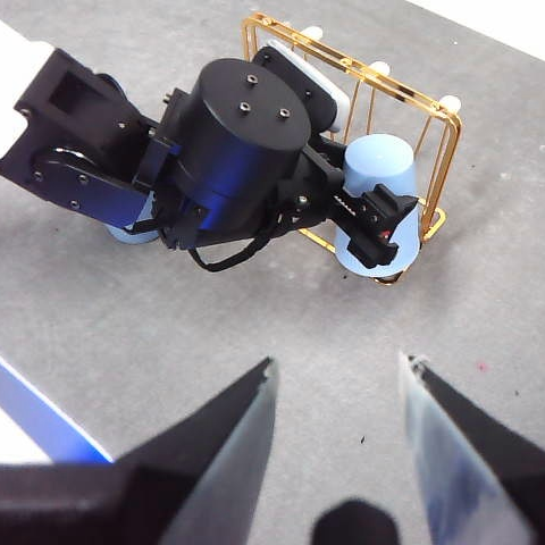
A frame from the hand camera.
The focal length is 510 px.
1. To grab the pale blue ribbed cup at (378,158), do I steer left or right?
To center on the pale blue ribbed cup at (378,158), the arm must translate right.
2. How far do you have to raise or lower the gripper, in its own frame, to point straight at the pale blue ribbed cup at (378,158)?
The end-effector-frame vertical offset from the gripper line to the pale blue ribbed cup at (378,158) comes out to 9 millimetres up.
3. How far off is the pale blue ribbed cup at (378,158) from whoever took this picture?
The depth at the pale blue ribbed cup at (378,158) is 404 millimetres.
